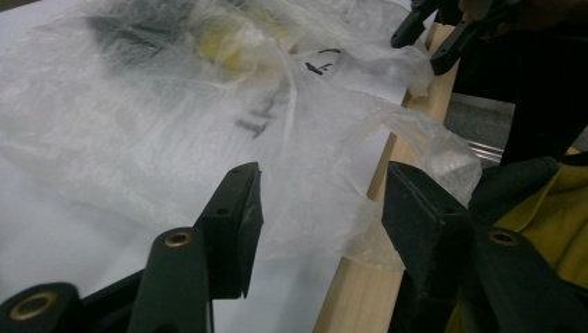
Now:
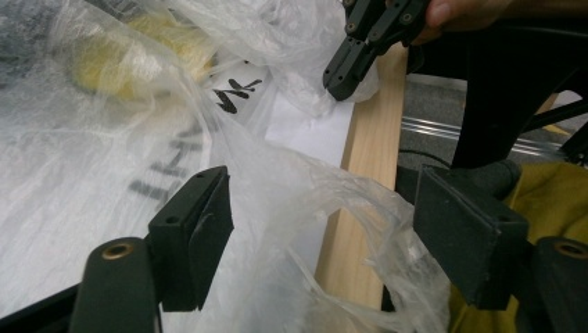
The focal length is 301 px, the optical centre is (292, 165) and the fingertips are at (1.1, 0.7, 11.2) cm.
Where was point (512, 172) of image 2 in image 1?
[549, 167]
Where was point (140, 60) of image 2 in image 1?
[250, 31]
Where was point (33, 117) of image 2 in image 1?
[177, 70]
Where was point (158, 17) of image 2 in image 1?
[258, 13]
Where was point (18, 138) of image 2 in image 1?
[170, 81]
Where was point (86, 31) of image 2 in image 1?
[215, 12]
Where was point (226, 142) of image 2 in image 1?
[309, 91]
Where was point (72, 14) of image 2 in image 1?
[207, 2]
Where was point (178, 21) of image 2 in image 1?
[271, 18]
